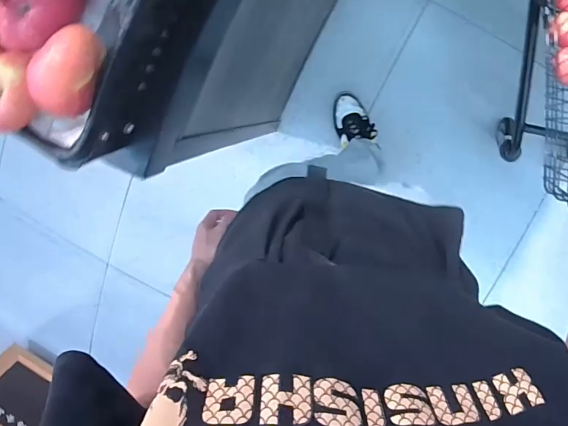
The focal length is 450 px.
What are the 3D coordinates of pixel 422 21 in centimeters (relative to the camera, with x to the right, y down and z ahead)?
(37.2, -55.6, 116.7)

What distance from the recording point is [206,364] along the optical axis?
0.850ft

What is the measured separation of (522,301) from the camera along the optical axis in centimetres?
128.4

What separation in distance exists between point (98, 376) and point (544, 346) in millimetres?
340

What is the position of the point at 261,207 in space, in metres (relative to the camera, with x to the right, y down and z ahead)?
(-0.025, -0.006, 0.492)

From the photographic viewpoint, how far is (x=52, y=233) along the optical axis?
4.803 feet

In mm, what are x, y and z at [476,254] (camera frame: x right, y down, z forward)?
(567, 122, 1244)

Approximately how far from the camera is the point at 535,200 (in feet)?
3.952

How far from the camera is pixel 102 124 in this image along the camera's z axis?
15.55 inches

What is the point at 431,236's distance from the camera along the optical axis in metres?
0.461

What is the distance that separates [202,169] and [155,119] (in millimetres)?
853

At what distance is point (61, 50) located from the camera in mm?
317

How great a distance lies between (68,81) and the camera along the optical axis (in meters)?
0.325

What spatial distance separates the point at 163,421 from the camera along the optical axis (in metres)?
0.221

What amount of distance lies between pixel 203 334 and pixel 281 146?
41.20 inches
